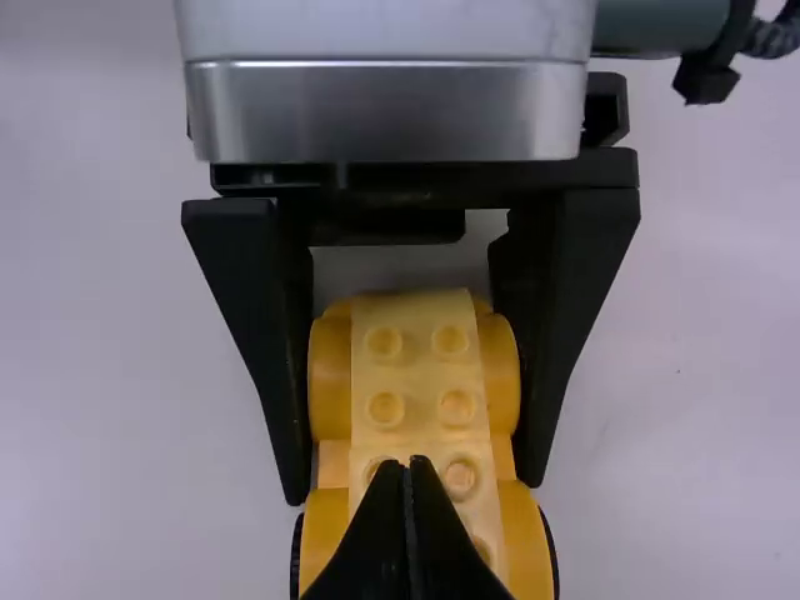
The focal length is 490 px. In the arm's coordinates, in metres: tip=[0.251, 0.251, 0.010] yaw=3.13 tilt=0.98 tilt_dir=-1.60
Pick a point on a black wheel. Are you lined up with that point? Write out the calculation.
Black wheel: pixel (298, 524)
Going straight down, the gripper lands at: (399, 518)
Offset right in the picture ~ -0.025 m
Offset up in the picture ~ -0.004 m
Picture right, in the arm's axes = (cos(yaw), sin(yaw)) = (cos(3.13), sin(3.13)) = (-1.000, 0.012)
Picture up, in the arm's axes = (-sin(yaw), cos(yaw)) = (-0.012, -1.000)
Move = offset right * picture right + offset up * picture up = -0.025 * (-1.000, 0.012) + (-0.004) * (-0.012, -1.000) = (0.025, 0.004) m
Goal = tip + move = (0.251, 0.251) + (0.025, 0.004) = (0.276, 0.255) m
Distance to move = sqrt(0.025**2 + 0.004**2) = 0.025 m
Lined up (within 0.02 m)? 0.025 >= 0.02, so no
